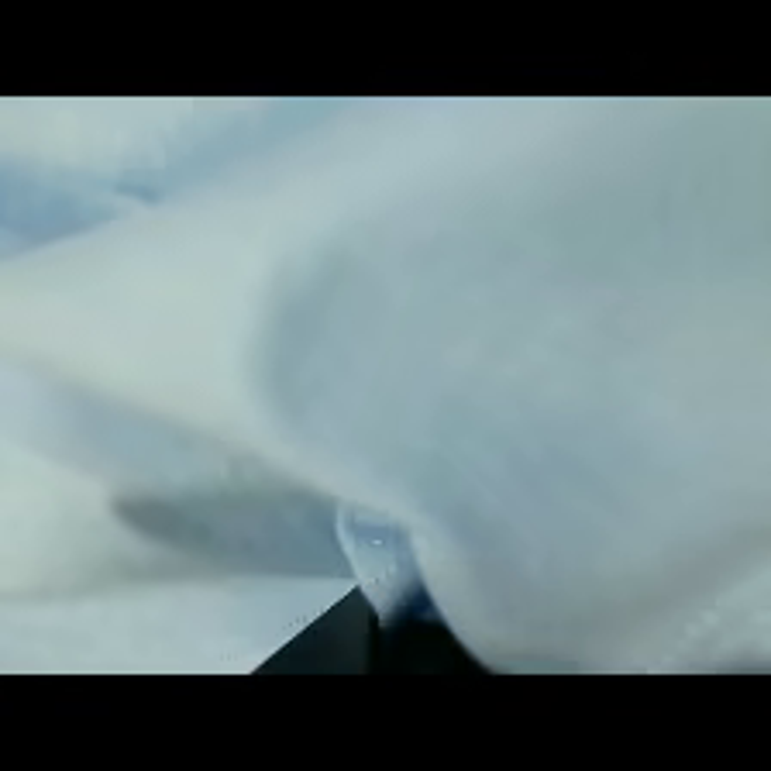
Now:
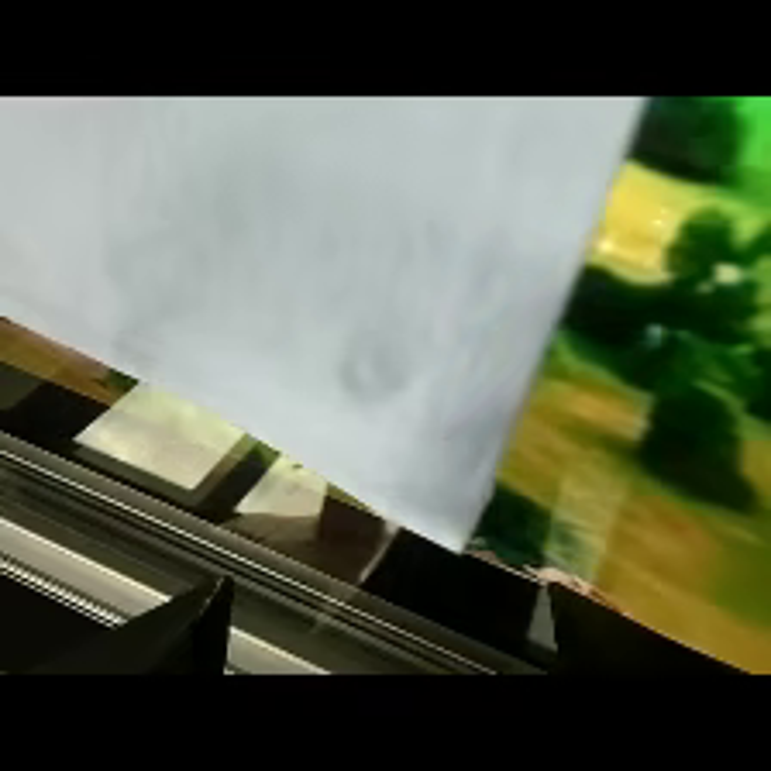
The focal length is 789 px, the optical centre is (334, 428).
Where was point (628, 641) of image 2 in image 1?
on the gripper
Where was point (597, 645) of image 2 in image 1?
on the gripper
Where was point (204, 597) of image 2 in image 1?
on the gripper
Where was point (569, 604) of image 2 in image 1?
on the gripper
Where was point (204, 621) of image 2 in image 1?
on the gripper
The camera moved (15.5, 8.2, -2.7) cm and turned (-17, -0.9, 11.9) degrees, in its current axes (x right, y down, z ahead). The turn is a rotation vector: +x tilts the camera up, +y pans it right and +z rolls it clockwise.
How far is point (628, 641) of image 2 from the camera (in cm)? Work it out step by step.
Match in image 1: it moves with the camera, so can't triangulate
Depth ≈ 12.1 cm
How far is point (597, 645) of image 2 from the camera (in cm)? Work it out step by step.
Match in image 1: it moves with the camera, so can't triangulate
Depth ≈ 12.7 cm
